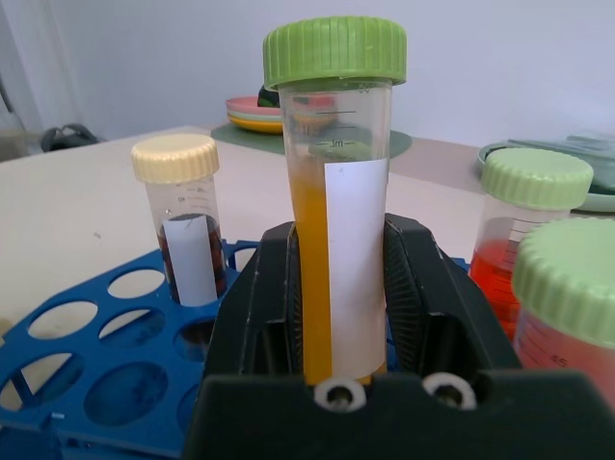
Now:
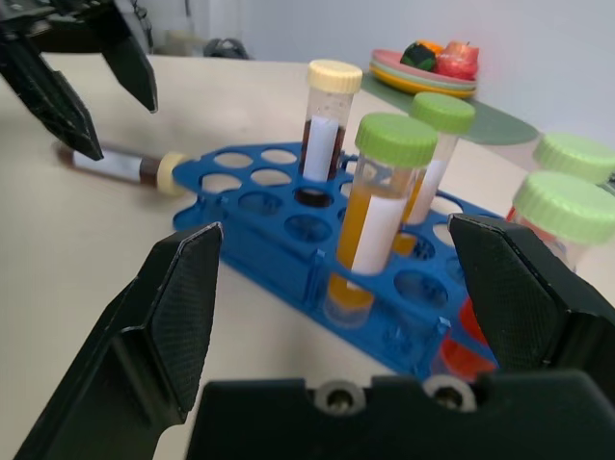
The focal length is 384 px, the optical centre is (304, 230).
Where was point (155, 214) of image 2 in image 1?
out of view
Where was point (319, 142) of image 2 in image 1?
[187, 253]
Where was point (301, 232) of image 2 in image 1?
hidden
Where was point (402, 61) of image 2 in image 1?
[259, 104]
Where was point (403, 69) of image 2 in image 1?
[264, 112]
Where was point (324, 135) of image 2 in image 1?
[190, 241]
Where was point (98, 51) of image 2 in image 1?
out of view
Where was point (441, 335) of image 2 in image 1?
out of view
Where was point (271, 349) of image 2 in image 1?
out of view
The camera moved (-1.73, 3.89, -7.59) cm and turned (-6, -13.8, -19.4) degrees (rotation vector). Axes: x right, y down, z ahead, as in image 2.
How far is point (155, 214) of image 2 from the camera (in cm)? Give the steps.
Match in image 1: out of view, so can't triangulate
Depth ≈ 27.3 cm
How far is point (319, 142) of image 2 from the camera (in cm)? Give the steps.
Match in image 1: (187, 253)
Lens distortion: small
Without the rotation = (187, 253) rotated by (6, 13.8, 19.4) degrees = (287, 190)
Disparity in y = 190 - 142 = 48 px
Pixels from centre = 190 - 230 = -40 px
Depth = (focal length × move down - pixels from centre × move ahead) / disparity = (384 × 3.89 - (-40) × (-7.59)) / 48 = (1493.76 - 303.6) / 48 = 1190.16 / 48 = 24.8 cm
